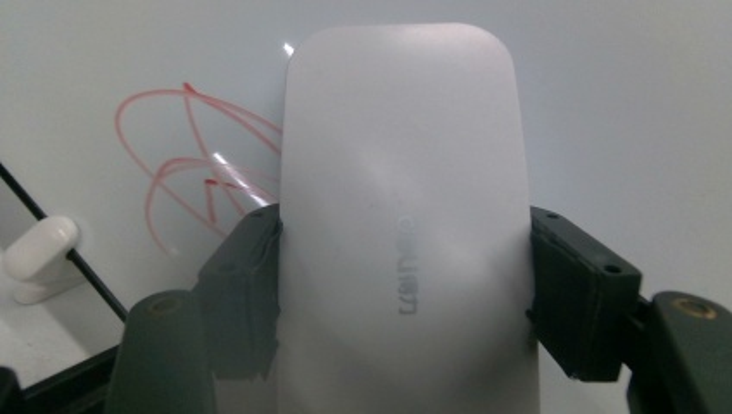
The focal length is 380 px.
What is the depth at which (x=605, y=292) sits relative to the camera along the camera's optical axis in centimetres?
6.5

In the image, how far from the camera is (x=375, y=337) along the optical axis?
0.268 feet

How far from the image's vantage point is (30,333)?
0.12 meters

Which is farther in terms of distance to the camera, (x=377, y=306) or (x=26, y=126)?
(x=26, y=126)

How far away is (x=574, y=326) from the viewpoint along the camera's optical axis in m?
0.07

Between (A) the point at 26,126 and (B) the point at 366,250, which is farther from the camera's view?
(A) the point at 26,126

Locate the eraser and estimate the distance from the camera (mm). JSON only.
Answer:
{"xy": [403, 214], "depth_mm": 85}

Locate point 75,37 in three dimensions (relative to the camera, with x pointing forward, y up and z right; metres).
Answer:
(0.129, 0.059, -0.101)

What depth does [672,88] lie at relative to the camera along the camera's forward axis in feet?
0.40

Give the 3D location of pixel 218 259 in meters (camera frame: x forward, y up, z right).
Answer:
(0.071, -0.010, -0.028)

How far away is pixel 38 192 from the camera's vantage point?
122 mm

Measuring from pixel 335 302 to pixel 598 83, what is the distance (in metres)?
0.11

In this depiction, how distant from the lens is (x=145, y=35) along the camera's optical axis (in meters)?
0.13

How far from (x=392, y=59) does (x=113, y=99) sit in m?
0.10

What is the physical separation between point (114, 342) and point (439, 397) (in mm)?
117

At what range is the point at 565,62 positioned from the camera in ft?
0.41

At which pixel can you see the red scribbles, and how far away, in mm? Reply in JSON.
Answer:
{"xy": [194, 163], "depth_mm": 122}

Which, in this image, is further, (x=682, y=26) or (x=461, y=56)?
(x=682, y=26)

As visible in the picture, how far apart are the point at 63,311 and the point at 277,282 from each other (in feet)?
0.33
